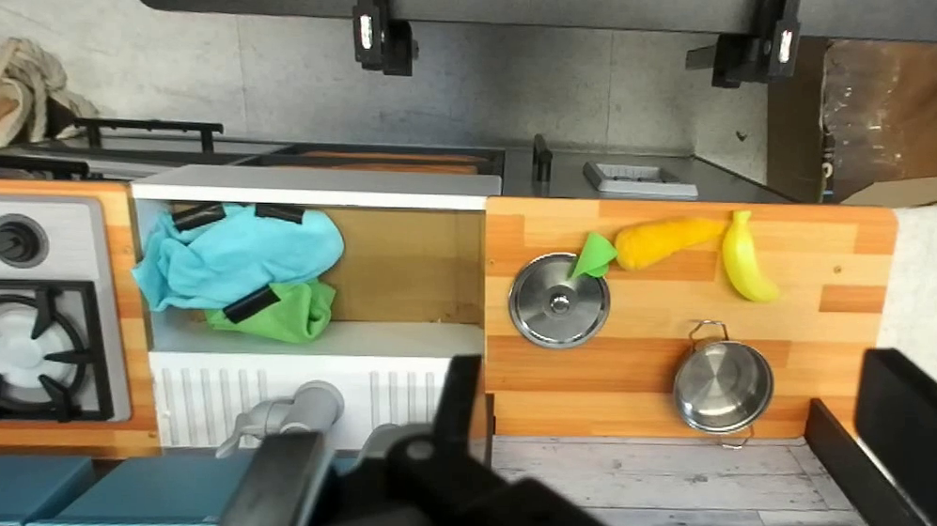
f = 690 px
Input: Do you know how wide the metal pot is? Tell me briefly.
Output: 3.9 inches or so.
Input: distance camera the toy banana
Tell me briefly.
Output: 25.1 inches, roughly.
